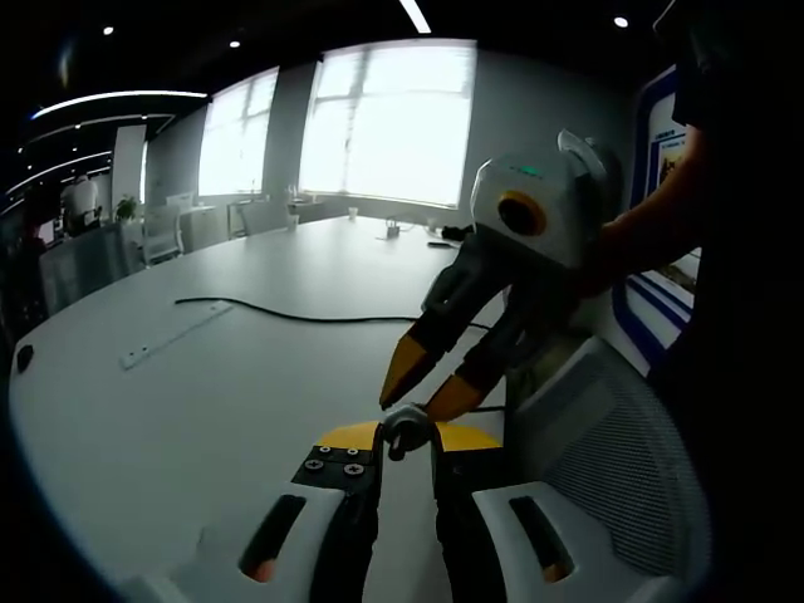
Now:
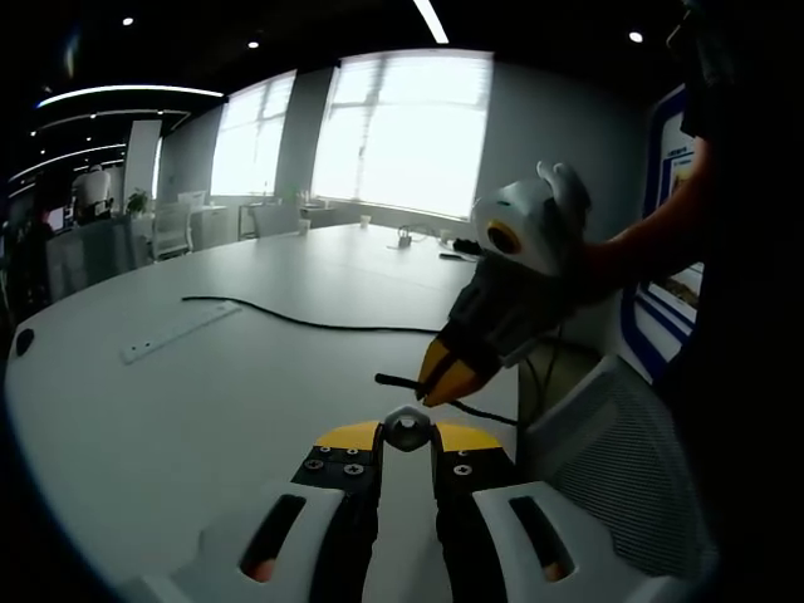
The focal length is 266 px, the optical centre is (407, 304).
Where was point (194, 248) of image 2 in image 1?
[184, 250]
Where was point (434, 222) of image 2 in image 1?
[421, 211]
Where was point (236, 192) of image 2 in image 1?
[224, 192]
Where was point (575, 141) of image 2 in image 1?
[562, 126]
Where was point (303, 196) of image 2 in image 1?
[291, 191]
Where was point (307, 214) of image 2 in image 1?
[295, 209]
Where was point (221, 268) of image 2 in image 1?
[213, 268]
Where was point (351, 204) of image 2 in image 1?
[338, 196]
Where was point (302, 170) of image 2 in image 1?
[288, 165]
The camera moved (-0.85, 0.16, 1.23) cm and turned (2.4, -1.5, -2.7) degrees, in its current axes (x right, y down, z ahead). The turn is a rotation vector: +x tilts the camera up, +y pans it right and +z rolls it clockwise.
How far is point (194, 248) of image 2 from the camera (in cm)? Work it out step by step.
Match in image 1: (184, 250)
Lens distortion: too large to triangulate
Depth: about 250.6 cm
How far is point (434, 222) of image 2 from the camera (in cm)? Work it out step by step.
Match in image 1: (421, 211)
Lens distortion: small
Without the rotation = (421, 211) rotated by (-2.4, 1.5, 2.7) degrees = (432, 224)
Parallax in x = 432 - 434 = -2 px, too small to triangulate
Depth: about 239.5 cm
